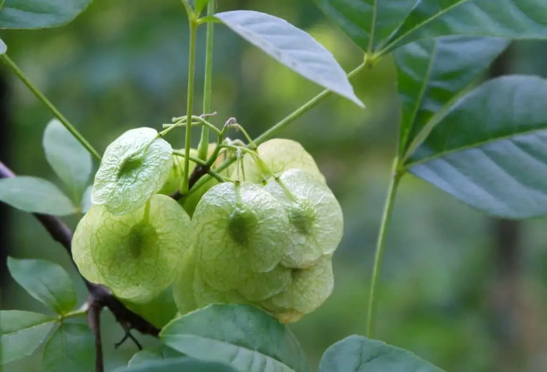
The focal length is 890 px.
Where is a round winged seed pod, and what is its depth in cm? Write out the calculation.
Position in the image: (132, 248)
Edge pixels: (74, 261), (189, 234)
Size in the image = √((189 − 74)² + (261 − 234)²) = 118 px
True size ≈ 2.2 cm
Depth = focal length × true size / size in the image = 890 × 2.2 / 118 = 16.6 cm
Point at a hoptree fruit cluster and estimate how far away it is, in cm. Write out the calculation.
Position in the image: (212, 228)
Edge pixels: (83, 217), (339, 241)
Size in the image = √((339 − 83)² + (241 − 217)²) = 257 px
True size ≈ 4.7 cm
Depth = focal length × true size / size in the image = 890 × 4.7 / 257 = 16.3 cm
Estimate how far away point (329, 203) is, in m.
0.17
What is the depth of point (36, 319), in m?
0.17
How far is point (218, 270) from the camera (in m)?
0.16
